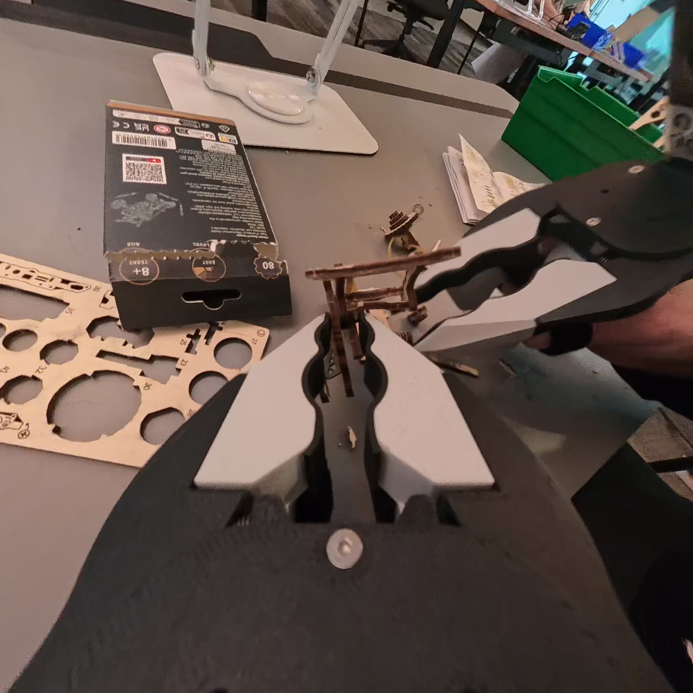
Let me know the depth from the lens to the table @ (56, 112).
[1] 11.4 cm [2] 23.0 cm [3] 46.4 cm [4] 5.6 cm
[2] 23.0 cm

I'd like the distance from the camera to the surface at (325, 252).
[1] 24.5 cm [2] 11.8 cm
[1] 24.5 cm

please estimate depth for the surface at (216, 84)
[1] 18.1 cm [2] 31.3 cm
[2] 31.3 cm

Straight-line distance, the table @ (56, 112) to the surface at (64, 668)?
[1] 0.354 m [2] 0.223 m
[1] 0.354 m

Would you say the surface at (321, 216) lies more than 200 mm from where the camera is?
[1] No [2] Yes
[2] Yes

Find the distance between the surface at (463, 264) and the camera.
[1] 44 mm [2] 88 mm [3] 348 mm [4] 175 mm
[4] 175 mm

